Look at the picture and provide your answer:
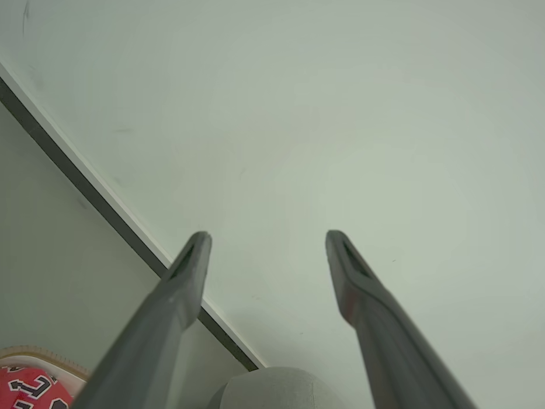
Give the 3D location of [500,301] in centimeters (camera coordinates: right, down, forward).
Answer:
(63.4, 27.2, 81.9)

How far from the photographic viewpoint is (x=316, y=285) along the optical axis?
797mm

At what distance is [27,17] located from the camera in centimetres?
47.4

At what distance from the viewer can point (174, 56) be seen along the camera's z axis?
51.2 centimetres

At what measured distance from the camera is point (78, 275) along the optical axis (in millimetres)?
560

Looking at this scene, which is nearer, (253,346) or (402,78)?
(402,78)

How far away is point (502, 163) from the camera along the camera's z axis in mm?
611

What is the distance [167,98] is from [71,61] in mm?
193

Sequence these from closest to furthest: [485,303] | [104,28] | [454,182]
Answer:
[104,28] < [454,182] < [485,303]

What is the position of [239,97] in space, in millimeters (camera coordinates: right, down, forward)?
(-66, -207, 550)

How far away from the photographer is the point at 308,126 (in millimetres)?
577

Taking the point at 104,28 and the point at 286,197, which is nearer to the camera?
the point at 104,28

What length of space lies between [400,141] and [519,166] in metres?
0.266

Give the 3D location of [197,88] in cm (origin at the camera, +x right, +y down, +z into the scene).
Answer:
(-14.5, -22.3, 54.1)

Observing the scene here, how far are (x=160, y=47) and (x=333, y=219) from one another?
0.509 metres

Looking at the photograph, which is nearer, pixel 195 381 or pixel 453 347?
pixel 195 381

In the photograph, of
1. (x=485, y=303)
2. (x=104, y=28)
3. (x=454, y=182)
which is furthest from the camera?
(x=485, y=303)

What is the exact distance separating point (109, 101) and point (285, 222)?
46.0cm

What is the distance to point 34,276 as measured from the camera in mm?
482

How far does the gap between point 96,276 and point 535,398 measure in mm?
1566

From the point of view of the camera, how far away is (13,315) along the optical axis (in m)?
0.428

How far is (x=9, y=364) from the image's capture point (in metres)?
0.311

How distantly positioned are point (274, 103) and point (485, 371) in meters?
1.135
